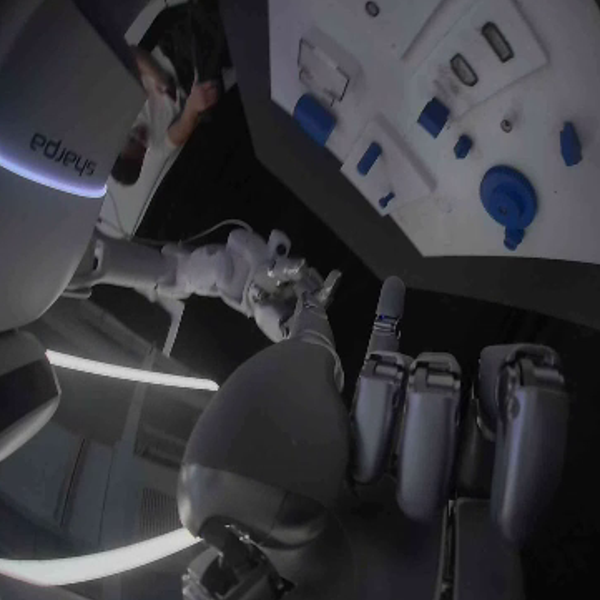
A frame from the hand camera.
Estimate the real-world distance between the point at <502, 175> and the point at <258, 113>. Roughly is fine.
=> 47 cm
Which is closer to where the photo was taken from, the point at <409, 103> or the point at <502, 175>?
=> The point at <502, 175>
How far is the point at <258, 113> from where the picture was taken? Roughly is fine.
=> 44 cm
Give the 3D distance separating the point at <409, 103> and the point at <449, 155>. Roughly is fine.
=> 6 cm
Compute the norm of the vector from the point at <461, 177> to the point at <474, 221>. Roughly is fine.
=> 6 cm
So how far away from us is the point at <461, 177> in this picture? Roughly is fine.
=> 19 cm
If I'm looking through this camera, how far away is the point at <449, 155>? Roughly is fine.
=> 18 cm
How far away from the viewer does the point at <474, 221> sit? Roughly is fine.
=> 22 cm
